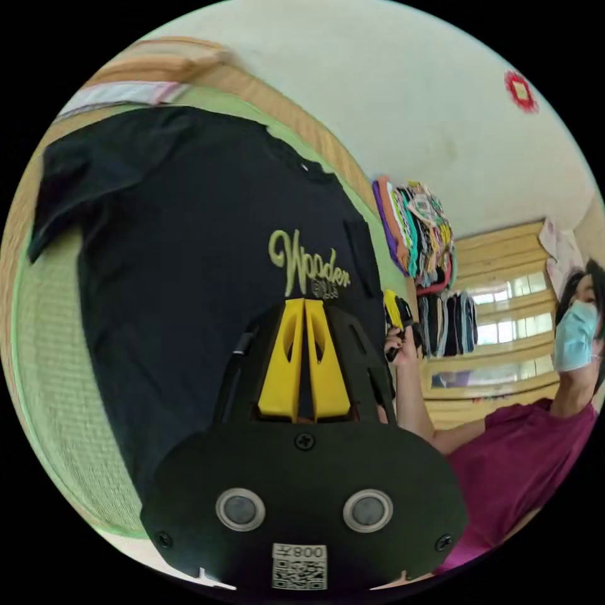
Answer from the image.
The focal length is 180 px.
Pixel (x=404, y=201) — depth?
Roughly 896 mm

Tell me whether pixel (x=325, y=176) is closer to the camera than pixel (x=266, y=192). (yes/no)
No

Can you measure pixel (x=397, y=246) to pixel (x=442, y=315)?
Roughly 962 mm

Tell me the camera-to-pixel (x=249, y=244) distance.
Roughly 267 mm

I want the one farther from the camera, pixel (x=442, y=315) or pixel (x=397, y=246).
Pixel (x=442, y=315)

